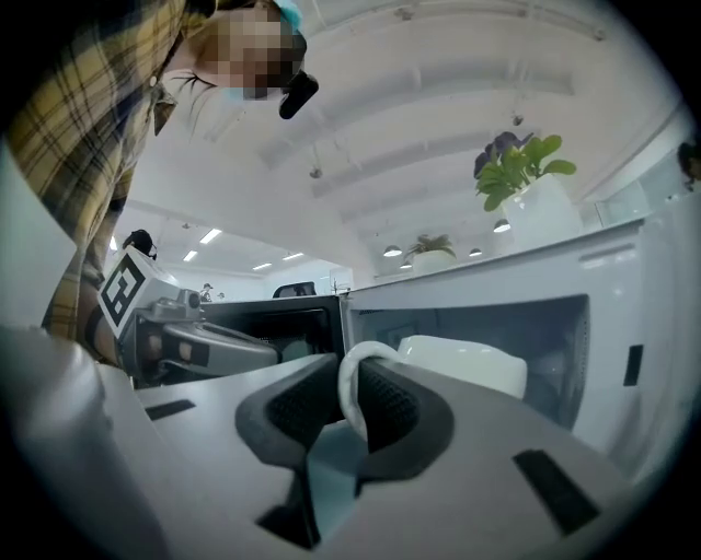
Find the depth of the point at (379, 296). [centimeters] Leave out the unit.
21.5
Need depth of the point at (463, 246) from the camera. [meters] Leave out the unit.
5.404
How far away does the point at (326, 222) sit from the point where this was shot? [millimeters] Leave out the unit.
4370
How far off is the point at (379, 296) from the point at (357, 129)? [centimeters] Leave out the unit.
309.5
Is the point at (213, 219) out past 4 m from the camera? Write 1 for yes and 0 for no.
0
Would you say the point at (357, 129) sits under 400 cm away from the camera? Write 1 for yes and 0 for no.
1
